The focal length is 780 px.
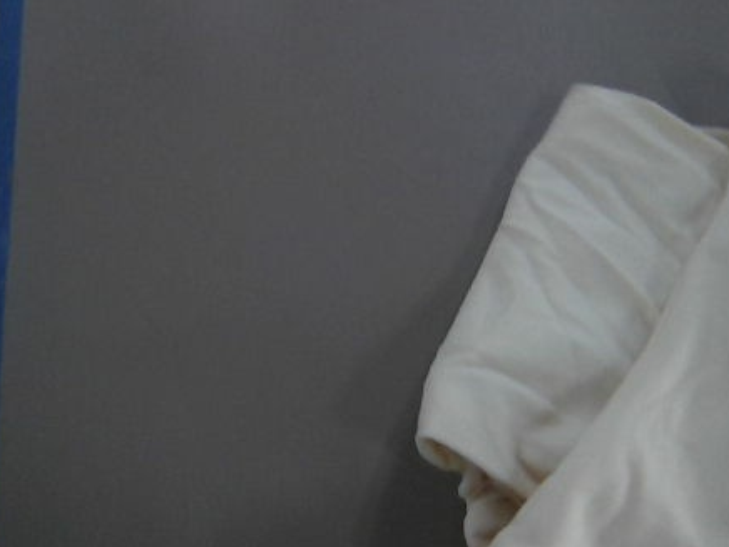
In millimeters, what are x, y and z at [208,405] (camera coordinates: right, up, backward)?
(-46, -39, -225)

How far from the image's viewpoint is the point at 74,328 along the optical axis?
0.773 feet

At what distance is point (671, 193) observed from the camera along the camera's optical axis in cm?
26.0

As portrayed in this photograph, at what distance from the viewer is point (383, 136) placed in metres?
0.276

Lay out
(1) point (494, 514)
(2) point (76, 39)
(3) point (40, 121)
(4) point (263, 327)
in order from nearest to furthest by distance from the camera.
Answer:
(1) point (494, 514) < (4) point (263, 327) < (3) point (40, 121) < (2) point (76, 39)

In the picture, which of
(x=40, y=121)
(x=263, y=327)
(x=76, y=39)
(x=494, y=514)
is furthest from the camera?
(x=76, y=39)

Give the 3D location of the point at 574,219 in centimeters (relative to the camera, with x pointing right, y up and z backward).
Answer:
(6.6, 1.7, -25.3)

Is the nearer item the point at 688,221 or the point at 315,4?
the point at 688,221

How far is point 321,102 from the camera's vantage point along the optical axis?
0.283m

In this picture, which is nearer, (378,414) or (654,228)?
(378,414)

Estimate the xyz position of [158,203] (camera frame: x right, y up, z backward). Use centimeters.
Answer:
(-7.0, 2.4, -25.9)

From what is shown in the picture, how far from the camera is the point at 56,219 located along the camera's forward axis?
0.837 ft

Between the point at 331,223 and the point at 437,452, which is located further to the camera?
the point at 331,223

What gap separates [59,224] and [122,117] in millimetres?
49

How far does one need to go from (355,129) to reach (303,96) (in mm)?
24

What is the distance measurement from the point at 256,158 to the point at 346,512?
12.5cm

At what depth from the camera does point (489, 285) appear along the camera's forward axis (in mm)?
239

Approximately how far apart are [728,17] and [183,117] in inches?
8.21

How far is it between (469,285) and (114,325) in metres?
0.112

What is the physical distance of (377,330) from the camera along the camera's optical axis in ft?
0.784

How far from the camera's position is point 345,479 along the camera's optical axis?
21.6cm

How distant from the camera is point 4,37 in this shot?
295mm

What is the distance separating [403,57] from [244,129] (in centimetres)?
6.7
